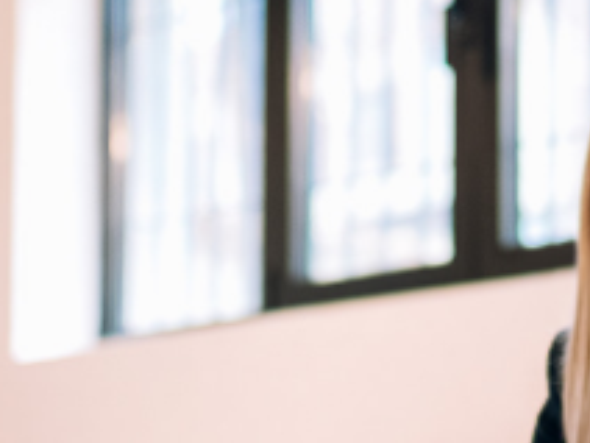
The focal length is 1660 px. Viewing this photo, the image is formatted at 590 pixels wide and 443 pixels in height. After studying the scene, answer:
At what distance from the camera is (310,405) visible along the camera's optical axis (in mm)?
3493

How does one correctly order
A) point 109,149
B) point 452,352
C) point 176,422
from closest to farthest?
1. point 452,352
2. point 176,422
3. point 109,149

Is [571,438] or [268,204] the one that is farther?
[268,204]

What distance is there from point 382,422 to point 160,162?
131cm

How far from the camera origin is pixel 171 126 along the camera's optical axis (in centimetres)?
434

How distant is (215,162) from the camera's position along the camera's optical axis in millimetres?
4187

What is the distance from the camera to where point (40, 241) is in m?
4.37

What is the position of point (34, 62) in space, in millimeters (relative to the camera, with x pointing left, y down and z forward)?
(669, -410, 4425)

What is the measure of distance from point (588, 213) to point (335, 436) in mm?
1775

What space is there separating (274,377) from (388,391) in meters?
0.38

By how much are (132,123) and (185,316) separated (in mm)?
581

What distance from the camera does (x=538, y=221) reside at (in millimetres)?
3275

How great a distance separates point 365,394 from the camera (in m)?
3.35

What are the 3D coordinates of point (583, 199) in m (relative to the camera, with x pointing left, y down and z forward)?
(-0.30, -0.02, 1.72)

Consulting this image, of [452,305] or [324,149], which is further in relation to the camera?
[324,149]

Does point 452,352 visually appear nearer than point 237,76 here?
Yes

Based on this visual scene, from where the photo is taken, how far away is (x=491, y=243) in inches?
130

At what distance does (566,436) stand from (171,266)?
2.71 m

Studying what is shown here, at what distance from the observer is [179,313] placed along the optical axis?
4.23 metres

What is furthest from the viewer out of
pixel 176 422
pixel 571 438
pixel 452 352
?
pixel 176 422

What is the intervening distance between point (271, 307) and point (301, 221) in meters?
0.21

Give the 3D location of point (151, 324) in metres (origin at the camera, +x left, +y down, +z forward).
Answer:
(0.37, 0.27, 4.32)

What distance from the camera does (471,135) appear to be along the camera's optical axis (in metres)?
3.38
